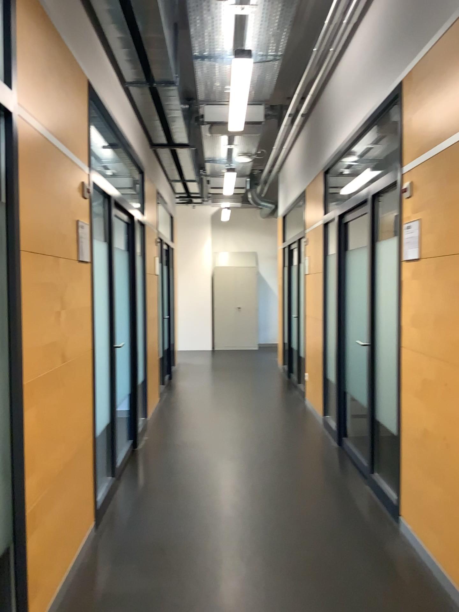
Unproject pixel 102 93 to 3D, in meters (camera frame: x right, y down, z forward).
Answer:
(-0.82, -1.36, 3.28)

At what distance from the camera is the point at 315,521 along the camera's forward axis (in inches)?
122

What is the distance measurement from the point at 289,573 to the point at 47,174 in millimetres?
2215

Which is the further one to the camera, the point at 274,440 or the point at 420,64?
the point at 274,440

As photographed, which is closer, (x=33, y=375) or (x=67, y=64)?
(x=33, y=375)

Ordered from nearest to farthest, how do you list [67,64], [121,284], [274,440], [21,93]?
[21,93] < [67,64] < [121,284] < [274,440]

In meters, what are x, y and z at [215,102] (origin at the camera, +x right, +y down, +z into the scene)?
(-0.15, -1.95, 4.94)

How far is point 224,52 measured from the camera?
364 cm

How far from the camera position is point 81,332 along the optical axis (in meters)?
2.77

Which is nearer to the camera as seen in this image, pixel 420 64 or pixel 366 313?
pixel 420 64

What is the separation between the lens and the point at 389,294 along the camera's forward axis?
320cm

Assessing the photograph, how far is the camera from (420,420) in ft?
8.53

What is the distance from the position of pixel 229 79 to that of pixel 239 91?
24 centimetres

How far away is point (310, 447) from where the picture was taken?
4.48 meters

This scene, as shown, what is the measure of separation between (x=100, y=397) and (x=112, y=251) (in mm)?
1100

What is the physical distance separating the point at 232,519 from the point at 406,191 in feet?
7.16

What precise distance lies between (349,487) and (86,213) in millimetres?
2561

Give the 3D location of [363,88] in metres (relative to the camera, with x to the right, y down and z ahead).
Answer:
(0.96, -1.56, 3.68)

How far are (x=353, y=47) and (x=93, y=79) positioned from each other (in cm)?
199

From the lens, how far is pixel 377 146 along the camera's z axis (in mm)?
3336

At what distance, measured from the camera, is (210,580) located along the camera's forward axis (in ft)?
8.17

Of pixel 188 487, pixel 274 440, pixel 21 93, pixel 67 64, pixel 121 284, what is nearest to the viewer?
pixel 21 93

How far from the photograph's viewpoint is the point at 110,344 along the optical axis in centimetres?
369
